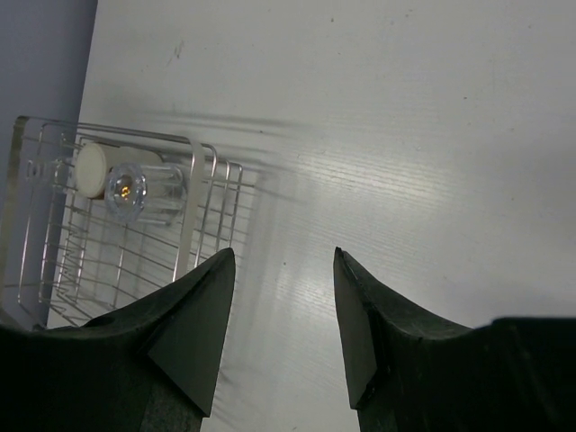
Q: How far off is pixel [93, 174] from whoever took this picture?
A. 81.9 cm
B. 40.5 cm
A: B
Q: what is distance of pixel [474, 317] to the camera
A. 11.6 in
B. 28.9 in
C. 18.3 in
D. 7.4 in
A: A
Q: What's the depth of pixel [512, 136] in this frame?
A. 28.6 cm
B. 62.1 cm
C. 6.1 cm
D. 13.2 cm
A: A
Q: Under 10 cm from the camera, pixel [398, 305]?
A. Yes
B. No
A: A
